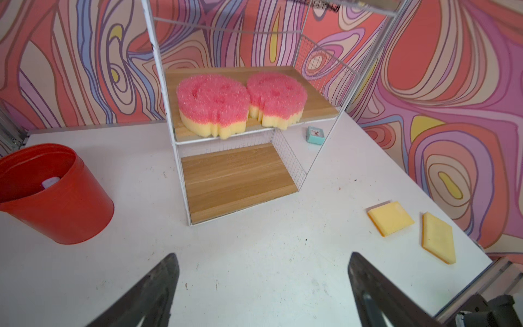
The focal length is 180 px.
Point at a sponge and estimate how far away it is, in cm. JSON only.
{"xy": [389, 216], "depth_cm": 51.5}
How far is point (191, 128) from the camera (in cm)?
25.0
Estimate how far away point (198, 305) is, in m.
0.33
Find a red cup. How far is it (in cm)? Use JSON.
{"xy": [68, 210], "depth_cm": 30.0}
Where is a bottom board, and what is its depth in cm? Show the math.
Location: (233, 179)
Edge pixels: (186, 191), (282, 162)
Apparent size = sqrt((282 - 186)**2 + (191 - 162)**2) = 100 px
Physical size ~ 28.5 cm
Depth = focal length * physical size / apparent size = 180 * 28.5 / 100 = 51.3 cm
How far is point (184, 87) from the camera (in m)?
0.25
